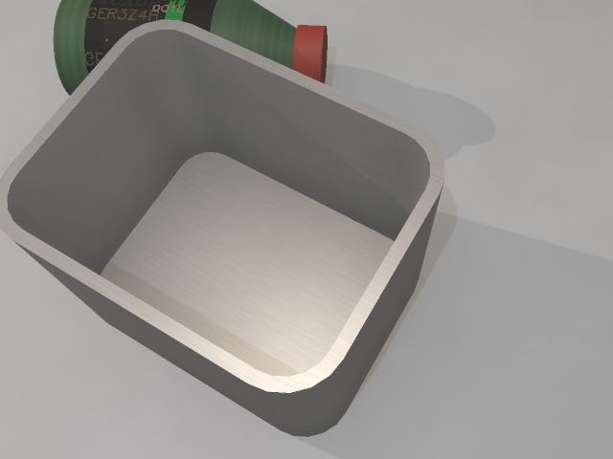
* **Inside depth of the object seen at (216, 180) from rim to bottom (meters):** 0.09
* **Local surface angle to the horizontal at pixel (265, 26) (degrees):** 29
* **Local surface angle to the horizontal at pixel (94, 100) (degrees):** 90
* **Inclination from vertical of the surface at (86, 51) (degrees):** 47
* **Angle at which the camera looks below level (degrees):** 65
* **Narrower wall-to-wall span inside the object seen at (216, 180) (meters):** 0.09
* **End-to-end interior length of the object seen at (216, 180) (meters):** 0.12
